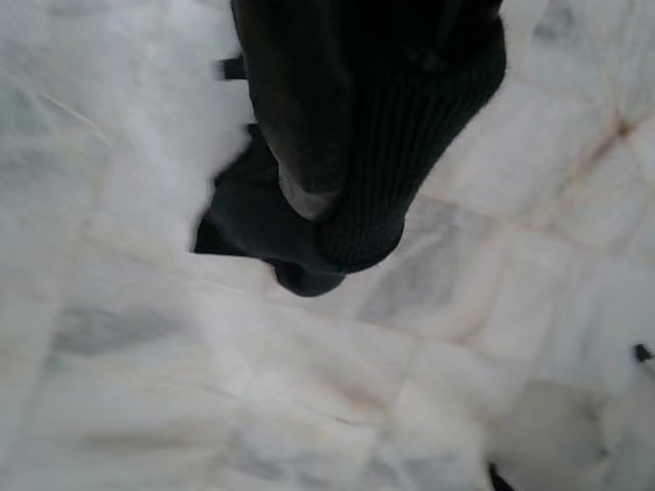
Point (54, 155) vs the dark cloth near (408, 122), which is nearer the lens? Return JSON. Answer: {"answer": "dark cloth near (408, 122)"}
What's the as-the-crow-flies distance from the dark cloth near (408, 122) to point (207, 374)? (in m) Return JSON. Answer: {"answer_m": 0.636}
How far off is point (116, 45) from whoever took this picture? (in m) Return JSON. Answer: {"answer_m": 0.519}
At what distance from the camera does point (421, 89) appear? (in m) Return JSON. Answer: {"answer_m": 0.096}
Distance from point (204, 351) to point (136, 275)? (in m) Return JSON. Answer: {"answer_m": 0.157}
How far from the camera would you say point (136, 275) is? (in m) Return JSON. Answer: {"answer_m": 0.589}
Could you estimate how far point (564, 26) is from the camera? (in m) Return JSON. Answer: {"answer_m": 0.611}
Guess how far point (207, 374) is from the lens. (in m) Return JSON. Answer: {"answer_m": 0.653}
